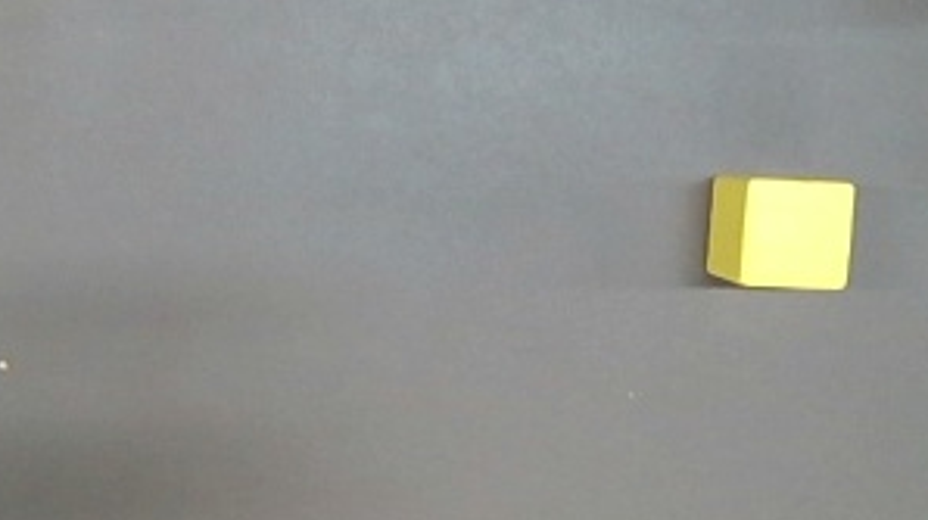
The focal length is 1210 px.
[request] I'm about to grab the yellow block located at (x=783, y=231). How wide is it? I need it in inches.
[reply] 2.4 in
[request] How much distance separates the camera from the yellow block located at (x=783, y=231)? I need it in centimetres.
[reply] Estimated at 54.8 cm.
